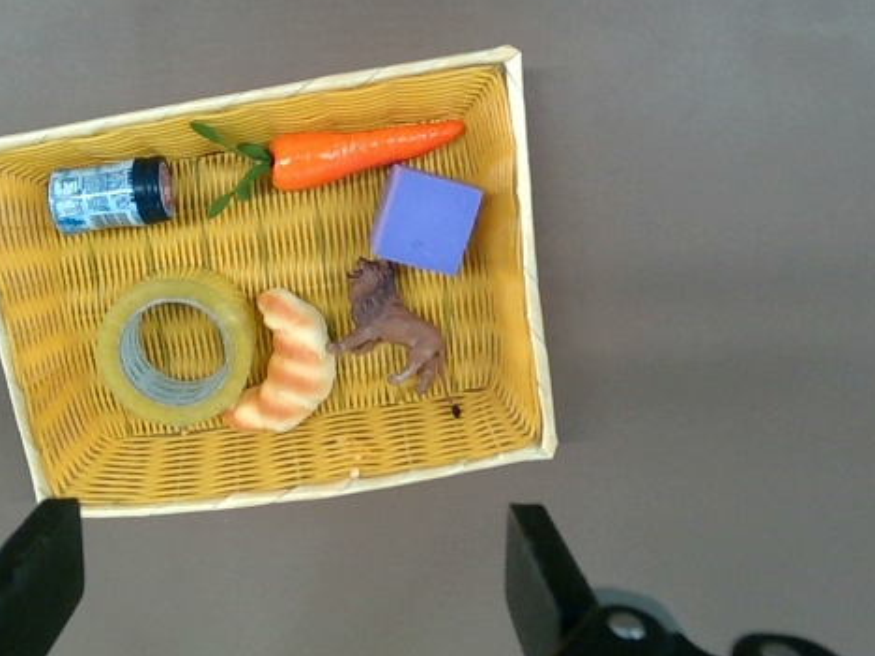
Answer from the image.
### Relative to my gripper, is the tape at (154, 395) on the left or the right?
To grasp the tape at (154, 395), the jaws have to slide left.

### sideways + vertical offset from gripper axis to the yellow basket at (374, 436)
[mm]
In the tool frame, pointing the fingers straight at the yellow basket at (374, 436) calls for a shift of 34 millimetres right and 122 millimetres down.

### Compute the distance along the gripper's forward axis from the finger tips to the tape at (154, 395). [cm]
Moving straight along its axis, the tool tip reaches the level of the tape at (154, 395) after 36 centimetres.

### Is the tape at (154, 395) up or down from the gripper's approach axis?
To aim directly at the tape at (154, 395), the end effector must shift, in its own frame, down.

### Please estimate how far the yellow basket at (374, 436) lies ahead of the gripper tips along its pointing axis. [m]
The along-axis distance from the fingertips to the yellow basket at (374, 436) works out to 0.38 metres.

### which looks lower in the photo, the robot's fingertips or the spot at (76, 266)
In the photo, the robot's fingertips appear lower than the spot at (76, 266).

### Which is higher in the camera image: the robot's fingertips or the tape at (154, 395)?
The tape at (154, 395) is higher in the camera image.

